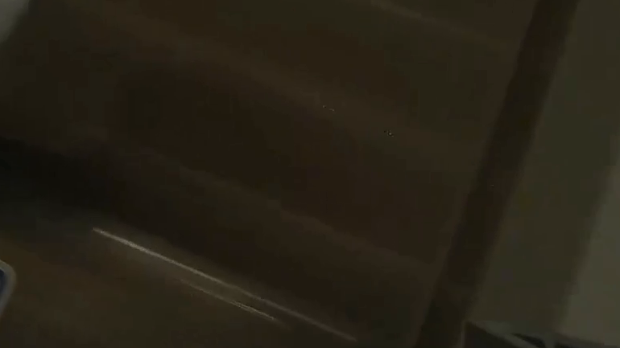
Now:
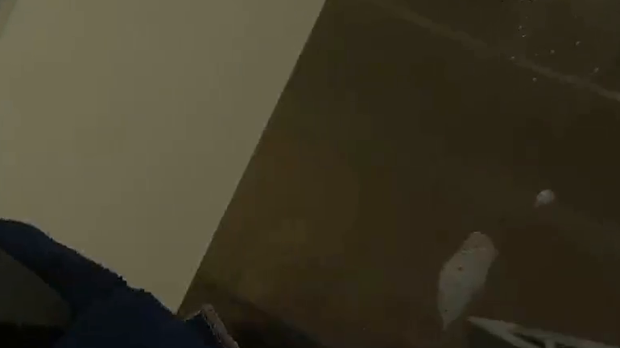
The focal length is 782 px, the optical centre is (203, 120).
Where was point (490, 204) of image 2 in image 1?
out of view
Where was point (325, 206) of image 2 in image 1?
out of view
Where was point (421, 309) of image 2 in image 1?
out of view
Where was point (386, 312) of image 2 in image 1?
out of view
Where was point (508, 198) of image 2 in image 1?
out of view
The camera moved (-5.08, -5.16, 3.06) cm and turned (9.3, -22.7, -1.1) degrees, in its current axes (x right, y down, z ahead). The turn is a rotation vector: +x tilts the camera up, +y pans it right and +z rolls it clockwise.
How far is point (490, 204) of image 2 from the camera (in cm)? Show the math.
Match in image 1: out of view, so can't triangulate
Depth by eye ≈ 29.6 cm
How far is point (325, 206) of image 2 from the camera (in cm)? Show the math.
Match in image 1: out of view, so can't triangulate
Depth by eye ≈ 33.6 cm
